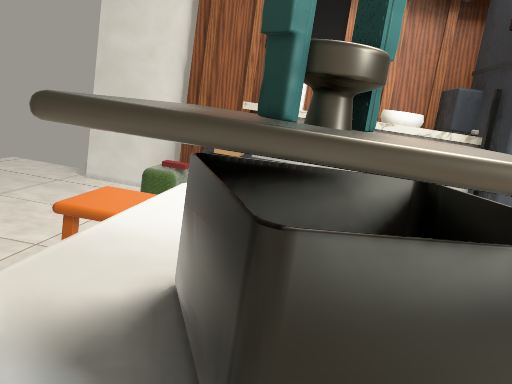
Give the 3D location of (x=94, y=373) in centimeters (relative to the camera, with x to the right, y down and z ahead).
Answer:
(-8.7, 9.7, 25.6)

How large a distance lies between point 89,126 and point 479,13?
4.138 metres

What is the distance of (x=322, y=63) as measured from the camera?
0.809ft

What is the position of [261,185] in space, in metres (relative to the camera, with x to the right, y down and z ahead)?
(0.005, -0.005, 0.398)

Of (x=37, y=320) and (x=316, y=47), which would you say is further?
(x=37, y=320)

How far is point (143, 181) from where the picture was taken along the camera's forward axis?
2877mm

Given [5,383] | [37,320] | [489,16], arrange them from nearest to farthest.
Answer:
[5,383]
[37,320]
[489,16]

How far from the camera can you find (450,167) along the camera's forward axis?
16.1 centimetres

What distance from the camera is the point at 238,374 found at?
19.1 cm

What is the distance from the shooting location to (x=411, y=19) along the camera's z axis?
12.256ft

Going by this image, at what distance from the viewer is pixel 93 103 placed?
0.175m

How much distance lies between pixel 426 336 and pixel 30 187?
13.035 ft

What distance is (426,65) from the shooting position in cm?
377.2

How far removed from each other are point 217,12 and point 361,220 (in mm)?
3768

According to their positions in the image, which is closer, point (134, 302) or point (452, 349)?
point (452, 349)

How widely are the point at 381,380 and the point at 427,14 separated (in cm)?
401.6

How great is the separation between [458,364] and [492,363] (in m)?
0.018

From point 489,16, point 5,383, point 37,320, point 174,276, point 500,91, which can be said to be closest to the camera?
point 5,383

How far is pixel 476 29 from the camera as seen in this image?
368.4 centimetres

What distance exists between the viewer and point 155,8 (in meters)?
4.110

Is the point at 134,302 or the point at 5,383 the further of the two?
the point at 134,302

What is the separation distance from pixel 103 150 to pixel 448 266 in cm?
444.6

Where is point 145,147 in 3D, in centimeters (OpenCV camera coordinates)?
(-99.9, -40.2, 431.3)
